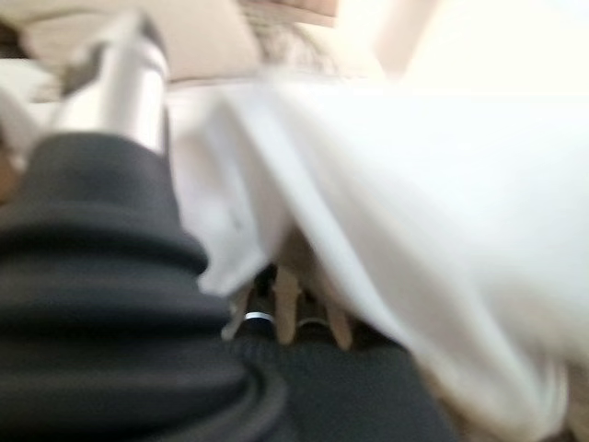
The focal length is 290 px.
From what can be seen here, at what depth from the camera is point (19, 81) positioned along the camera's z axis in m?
0.538

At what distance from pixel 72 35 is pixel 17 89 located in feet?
0.469

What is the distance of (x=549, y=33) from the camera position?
84.44 inches

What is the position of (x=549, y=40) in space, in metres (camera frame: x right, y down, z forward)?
(1.988, -1.178, 2.159)

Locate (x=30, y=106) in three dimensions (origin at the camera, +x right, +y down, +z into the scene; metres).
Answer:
(-0.410, -0.160, 0.496)

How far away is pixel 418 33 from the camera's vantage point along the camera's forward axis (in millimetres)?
2588

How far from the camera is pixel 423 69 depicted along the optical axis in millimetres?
2712

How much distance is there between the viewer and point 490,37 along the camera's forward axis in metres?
2.341

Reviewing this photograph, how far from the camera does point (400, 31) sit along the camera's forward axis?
2530mm

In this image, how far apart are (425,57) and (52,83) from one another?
2.949 metres

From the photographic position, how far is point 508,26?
225.2 centimetres

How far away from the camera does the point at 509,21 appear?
7.340ft

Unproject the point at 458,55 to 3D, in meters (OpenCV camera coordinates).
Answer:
(1.544, -1.240, 2.516)

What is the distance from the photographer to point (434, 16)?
2.478m

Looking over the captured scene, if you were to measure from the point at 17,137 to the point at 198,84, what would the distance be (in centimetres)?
39.7
